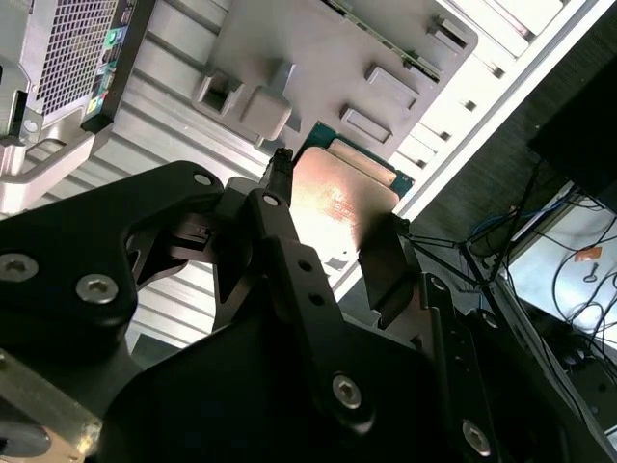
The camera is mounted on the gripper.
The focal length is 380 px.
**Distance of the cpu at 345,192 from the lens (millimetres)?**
144

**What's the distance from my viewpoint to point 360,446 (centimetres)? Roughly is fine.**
6

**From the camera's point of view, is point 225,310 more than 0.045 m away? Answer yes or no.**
yes

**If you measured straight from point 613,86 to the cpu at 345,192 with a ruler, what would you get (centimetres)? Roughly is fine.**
134

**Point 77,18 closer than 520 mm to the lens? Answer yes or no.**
yes

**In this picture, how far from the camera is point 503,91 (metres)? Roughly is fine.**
0.40

